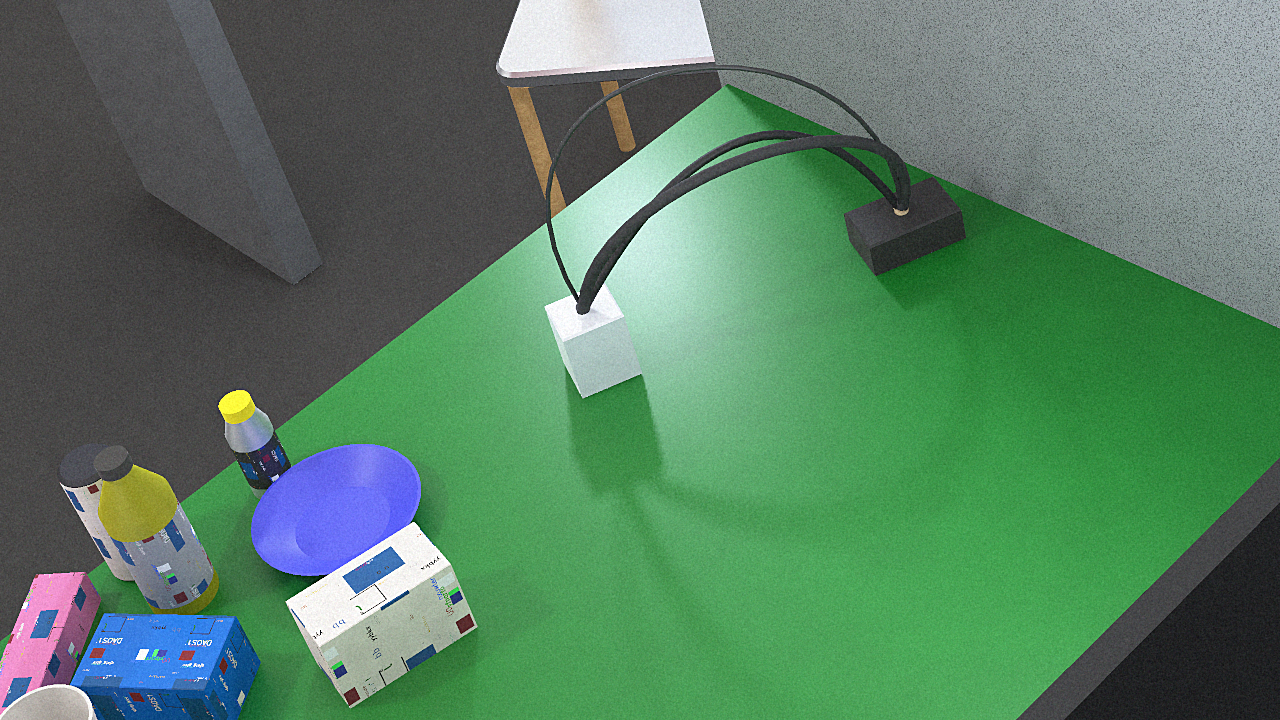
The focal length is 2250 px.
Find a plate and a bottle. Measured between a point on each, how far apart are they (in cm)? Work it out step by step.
Plate: pixel (334, 508), depth ≈ 205.5 cm
Bottle: pixel (253, 441), depth ≈ 203.9 cm
Gap in the image plane ≈ 9.4 cm
Depth gap = 205.5 − 203.9 = 1.6 cm
Straight-line distance = √(gap in the image plane² + depth gap²) = √(9.4² + 1.6²) = 9.5 cm
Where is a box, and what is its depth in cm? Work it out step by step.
Pixel: (167, 667)
Edges: (79, 666), (258, 666)
Size in pixels = 258 − 79 = 179 px
True size ≈ 14.8 cm
Depth = focal length × true size ÷ size in pixels = 2250 × 14.8 ÷ 179 = 186.0 cm
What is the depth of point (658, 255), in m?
2.217
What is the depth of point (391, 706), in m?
1.871
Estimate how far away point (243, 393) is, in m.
2.038
